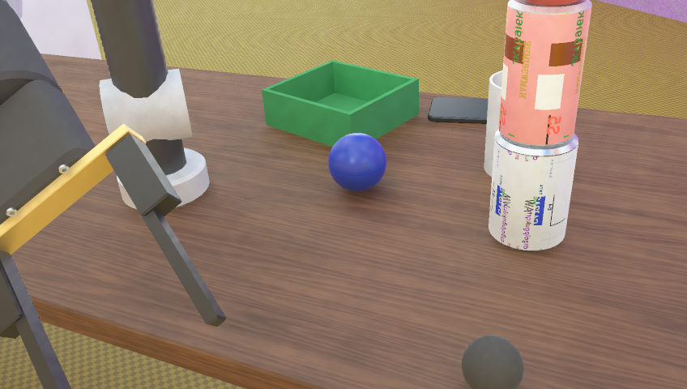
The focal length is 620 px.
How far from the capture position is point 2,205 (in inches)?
12.09

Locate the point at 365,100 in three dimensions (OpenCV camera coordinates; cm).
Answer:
(3.4, -14.4, 94.5)

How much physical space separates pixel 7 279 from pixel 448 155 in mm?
570

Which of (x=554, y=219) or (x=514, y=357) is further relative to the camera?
(x=554, y=219)

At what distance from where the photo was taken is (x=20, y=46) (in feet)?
1.13

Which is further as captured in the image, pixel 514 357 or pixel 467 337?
pixel 467 337

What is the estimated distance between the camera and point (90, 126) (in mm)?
931

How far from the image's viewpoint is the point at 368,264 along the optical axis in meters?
0.59

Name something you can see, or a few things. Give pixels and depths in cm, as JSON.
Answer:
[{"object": "ball", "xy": [357, 162], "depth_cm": 67.2}, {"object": "can", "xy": [531, 194], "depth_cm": 55.9}]

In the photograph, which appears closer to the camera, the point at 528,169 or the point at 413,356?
the point at 413,356

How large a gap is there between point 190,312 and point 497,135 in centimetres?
32.2

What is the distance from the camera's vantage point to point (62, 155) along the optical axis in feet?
1.00

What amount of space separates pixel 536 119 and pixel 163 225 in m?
0.35

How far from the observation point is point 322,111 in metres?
0.81

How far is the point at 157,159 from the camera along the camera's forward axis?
690mm

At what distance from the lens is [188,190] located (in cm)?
70.3

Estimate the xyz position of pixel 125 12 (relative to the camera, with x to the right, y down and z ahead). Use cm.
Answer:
(-21.6, -18.0, 61.0)

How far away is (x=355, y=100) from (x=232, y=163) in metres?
0.24
